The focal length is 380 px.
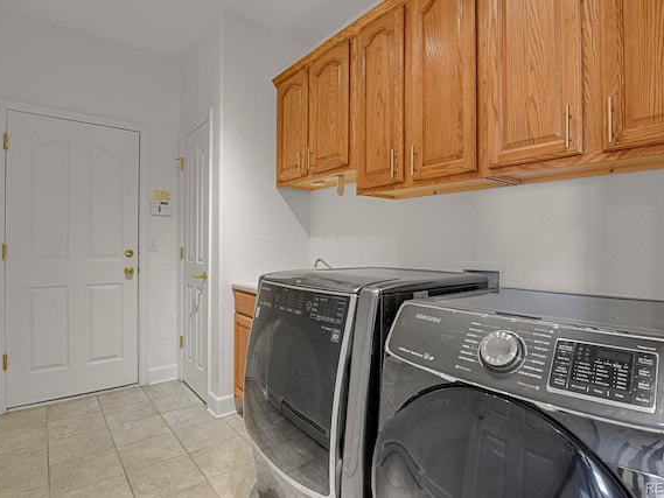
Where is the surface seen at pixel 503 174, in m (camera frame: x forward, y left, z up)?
(1.43, -0.67, 0.29)

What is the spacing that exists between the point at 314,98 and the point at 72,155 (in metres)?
1.88

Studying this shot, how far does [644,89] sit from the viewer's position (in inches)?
41.7

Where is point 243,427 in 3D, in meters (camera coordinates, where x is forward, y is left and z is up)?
(2.40, 0.56, -1.13)

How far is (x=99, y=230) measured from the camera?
296cm

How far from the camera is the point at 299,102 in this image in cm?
252

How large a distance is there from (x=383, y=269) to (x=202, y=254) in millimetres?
1483

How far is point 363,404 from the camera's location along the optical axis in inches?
43.8

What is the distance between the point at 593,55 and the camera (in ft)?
3.80

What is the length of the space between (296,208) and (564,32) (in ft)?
6.63

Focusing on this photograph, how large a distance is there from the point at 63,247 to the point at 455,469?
3055 millimetres

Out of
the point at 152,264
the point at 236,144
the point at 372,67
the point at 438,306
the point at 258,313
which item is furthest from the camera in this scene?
the point at 152,264

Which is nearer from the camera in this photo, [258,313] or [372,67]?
[258,313]

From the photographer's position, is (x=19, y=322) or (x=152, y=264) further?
(x=152, y=264)

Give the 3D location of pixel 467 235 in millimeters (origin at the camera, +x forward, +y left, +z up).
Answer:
(1830, -671, 69)

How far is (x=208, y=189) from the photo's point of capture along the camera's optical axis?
269 cm

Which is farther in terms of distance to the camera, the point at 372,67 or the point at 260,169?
the point at 260,169

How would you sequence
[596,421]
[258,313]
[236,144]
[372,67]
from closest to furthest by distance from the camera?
[596,421]
[258,313]
[372,67]
[236,144]

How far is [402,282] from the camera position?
125cm

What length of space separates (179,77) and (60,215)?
1.47 meters

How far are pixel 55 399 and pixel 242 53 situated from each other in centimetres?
282

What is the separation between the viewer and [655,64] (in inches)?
40.9

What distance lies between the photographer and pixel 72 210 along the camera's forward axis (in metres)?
2.85
